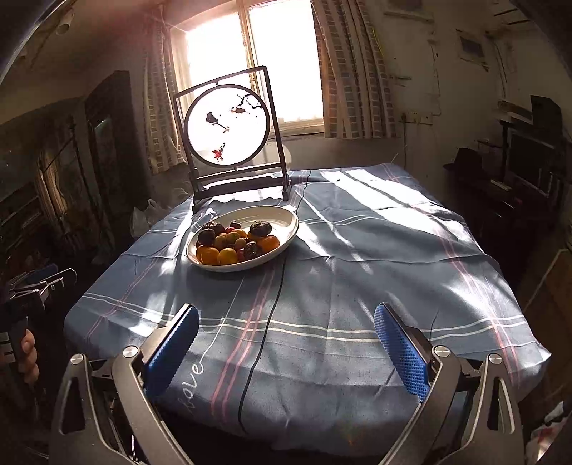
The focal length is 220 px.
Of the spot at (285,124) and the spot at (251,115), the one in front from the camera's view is the spot at (251,115).
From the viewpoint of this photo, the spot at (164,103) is 1117 millimetres away.
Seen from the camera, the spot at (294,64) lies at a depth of 1072 millimetres.
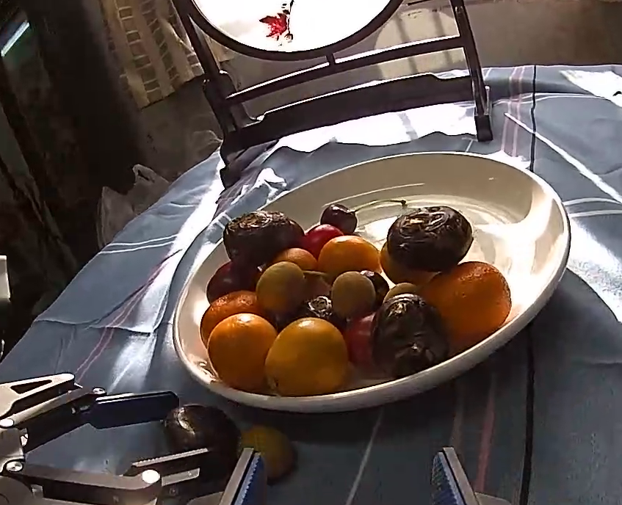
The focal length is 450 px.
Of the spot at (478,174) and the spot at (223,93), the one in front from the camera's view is the spot at (478,174).
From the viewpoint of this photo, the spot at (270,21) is 533 millimetres away.
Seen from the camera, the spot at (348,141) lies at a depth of 581 millimetres.
